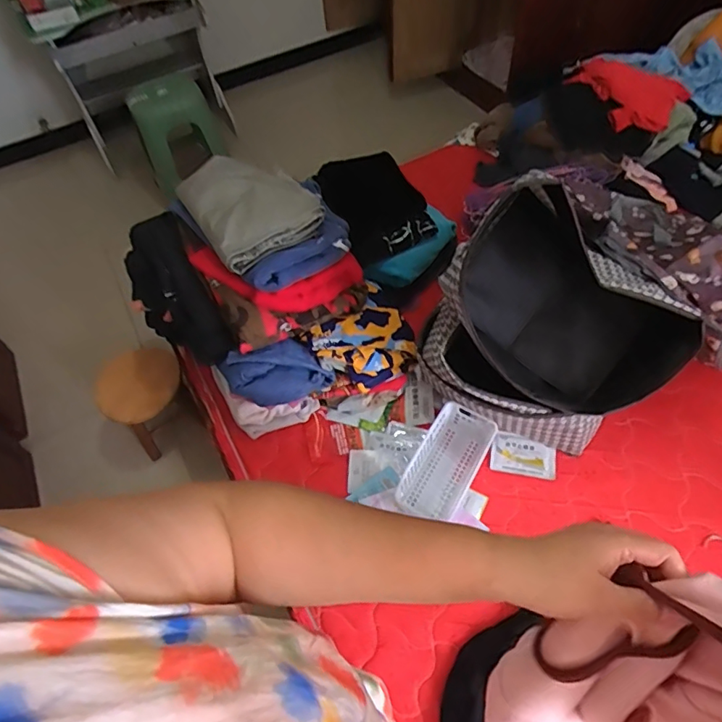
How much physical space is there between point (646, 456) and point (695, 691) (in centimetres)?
81.8

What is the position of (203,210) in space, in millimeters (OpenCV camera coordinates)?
(-351, -335, 1128)

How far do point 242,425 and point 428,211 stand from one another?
70.1cm

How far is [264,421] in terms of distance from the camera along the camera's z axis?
1171 millimetres

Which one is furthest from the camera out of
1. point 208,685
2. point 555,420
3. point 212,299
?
point 212,299

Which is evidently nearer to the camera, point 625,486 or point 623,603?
point 623,603

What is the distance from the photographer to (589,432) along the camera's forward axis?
1039mm

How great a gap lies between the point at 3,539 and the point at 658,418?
1.212 metres

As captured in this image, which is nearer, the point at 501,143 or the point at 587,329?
the point at 587,329

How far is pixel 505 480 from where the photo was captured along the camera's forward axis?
1092 millimetres

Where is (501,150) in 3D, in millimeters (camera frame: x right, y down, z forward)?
(440, -657, 1583)

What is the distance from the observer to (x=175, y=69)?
2243 millimetres

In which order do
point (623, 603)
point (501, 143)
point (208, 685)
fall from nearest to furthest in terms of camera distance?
point (208, 685)
point (623, 603)
point (501, 143)

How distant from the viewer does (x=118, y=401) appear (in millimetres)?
1533

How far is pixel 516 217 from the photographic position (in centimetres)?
98.8

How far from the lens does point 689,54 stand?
1.523m

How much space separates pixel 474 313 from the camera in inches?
40.07

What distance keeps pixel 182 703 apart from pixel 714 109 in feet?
6.085

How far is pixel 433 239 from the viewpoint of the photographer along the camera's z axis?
1300 millimetres

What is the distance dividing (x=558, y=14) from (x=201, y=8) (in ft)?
3.886

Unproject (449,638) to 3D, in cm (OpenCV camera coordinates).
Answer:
(16.3, 51.2, 93.6)

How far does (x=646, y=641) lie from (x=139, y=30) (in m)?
2.321

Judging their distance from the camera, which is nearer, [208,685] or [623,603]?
[208,685]
